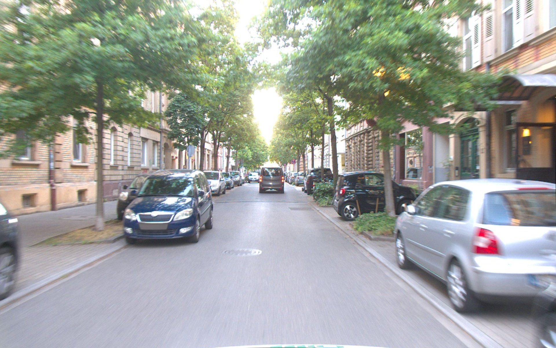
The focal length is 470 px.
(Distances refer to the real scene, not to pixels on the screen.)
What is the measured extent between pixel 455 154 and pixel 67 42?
1374 centimetres

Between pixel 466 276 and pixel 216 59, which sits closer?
pixel 466 276

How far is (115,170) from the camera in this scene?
23.8 metres

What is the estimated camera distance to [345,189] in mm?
15135

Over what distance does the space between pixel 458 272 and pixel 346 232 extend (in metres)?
7.29

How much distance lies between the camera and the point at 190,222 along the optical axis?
1027 centimetres

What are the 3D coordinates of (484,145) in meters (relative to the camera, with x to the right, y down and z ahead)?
(6.43, -0.77, 14.89)

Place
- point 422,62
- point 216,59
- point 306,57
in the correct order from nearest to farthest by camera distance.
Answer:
point 306,57 → point 422,62 → point 216,59

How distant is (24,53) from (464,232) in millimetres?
8554

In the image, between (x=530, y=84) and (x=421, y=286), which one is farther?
(x=530, y=84)

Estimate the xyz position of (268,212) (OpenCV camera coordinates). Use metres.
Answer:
(-0.58, 1.57, 18.63)

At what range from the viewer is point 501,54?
14016mm

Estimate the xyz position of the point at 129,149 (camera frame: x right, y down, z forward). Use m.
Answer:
(-8.99, -1.23, 27.48)

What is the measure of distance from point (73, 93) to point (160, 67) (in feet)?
7.33

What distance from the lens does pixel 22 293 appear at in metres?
6.23

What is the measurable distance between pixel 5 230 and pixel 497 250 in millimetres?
5791

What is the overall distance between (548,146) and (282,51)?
7.58m

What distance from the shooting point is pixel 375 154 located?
3180 centimetres

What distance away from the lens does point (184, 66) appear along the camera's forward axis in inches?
448

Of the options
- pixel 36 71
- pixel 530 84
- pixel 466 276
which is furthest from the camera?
pixel 530 84

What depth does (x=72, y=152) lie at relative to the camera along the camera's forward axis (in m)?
18.7

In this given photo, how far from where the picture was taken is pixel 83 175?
1987cm

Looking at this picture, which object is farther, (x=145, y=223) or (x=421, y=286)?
(x=145, y=223)
